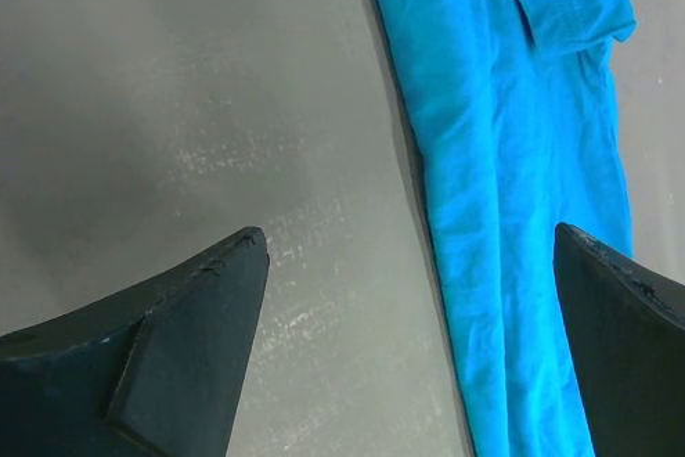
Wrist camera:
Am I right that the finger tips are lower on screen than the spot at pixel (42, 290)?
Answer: No.
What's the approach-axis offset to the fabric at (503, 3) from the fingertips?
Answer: Around 0.107 m.
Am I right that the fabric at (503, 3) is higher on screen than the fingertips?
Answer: Yes.
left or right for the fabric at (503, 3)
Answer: Right.
